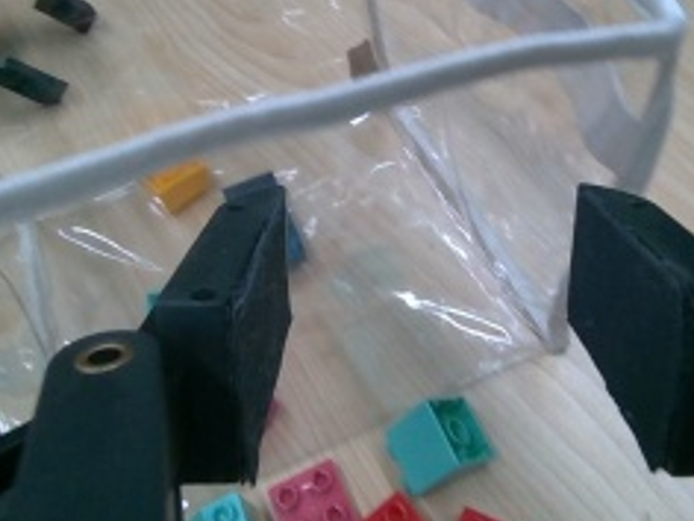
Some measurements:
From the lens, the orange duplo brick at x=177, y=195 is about 36.9 cm away.
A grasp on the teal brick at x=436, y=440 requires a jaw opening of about 4.2 cm.
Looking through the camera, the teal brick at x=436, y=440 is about 27.3 cm away.
